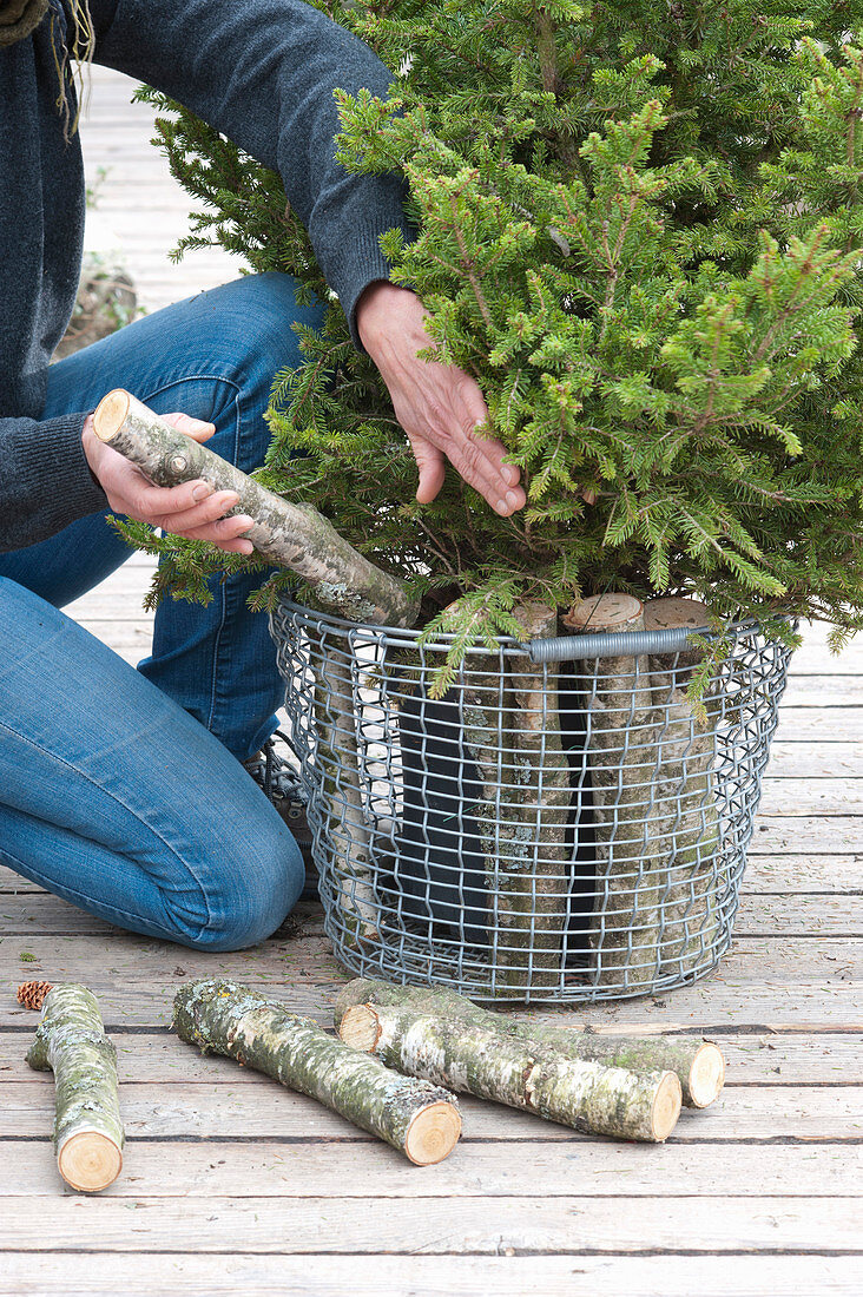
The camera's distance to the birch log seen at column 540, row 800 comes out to 1.55 m.
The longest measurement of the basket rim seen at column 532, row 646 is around 0.38 m.
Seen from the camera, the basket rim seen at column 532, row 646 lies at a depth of 1.49 m.
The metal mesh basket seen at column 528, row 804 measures 0.36 m across.
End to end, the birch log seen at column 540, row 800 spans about 0.30 m.
